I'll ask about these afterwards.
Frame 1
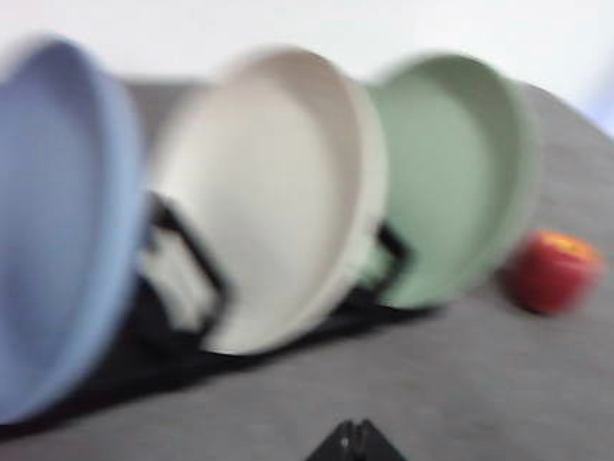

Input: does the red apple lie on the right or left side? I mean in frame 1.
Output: right
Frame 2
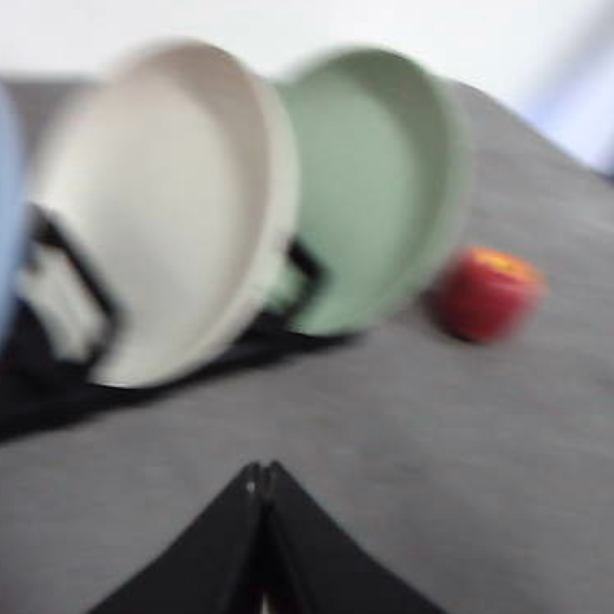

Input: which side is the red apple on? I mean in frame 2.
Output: right
